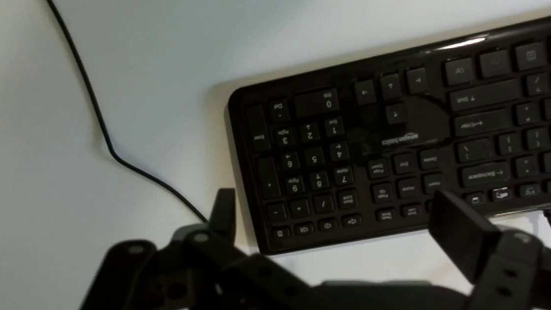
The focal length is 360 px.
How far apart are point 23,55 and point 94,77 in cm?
6.3

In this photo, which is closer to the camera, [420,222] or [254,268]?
[254,268]

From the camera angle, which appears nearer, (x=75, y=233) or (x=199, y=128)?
(x=199, y=128)

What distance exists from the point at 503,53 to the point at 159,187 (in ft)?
0.930

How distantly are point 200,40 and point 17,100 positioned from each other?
0.167 m

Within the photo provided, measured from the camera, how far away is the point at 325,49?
284 mm

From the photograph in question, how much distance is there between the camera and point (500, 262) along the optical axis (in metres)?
0.097

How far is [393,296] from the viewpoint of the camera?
92 mm

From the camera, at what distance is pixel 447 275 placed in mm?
314

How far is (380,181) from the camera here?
0.282 m

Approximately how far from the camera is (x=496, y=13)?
273mm

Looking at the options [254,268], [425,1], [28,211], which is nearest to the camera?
[254,268]

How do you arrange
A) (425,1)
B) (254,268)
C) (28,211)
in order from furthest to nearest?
(28,211), (425,1), (254,268)

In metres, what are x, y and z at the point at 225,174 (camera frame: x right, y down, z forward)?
(-0.042, 0.016, 0.306)

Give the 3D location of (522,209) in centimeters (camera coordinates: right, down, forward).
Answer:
(18.5, 4.1, 27.9)

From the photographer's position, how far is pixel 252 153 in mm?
285

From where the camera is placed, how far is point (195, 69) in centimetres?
29.1

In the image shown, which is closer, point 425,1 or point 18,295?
point 425,1

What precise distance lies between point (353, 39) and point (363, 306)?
0.765 ft

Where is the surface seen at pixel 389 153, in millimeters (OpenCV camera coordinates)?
(86, -1, 279)

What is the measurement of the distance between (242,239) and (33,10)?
0.254 metres

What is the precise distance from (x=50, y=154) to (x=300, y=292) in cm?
30.7

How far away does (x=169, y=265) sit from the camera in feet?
0.357
